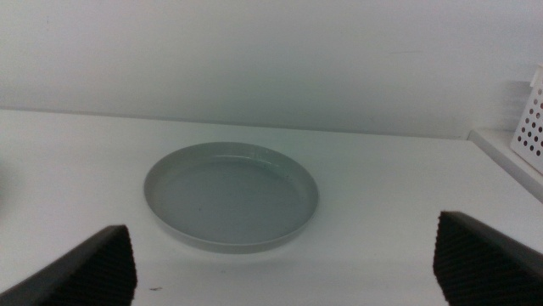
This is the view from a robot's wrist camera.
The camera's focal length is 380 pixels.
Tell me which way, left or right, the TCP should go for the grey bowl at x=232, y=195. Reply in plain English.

To grasp the grey bowl, the jaws have to slide left.

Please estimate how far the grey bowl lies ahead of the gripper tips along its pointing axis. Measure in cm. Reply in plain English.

The forward offset of the grey bowl from the gripper's fingertips along the gripper's pointing direction is 28.8 cm.

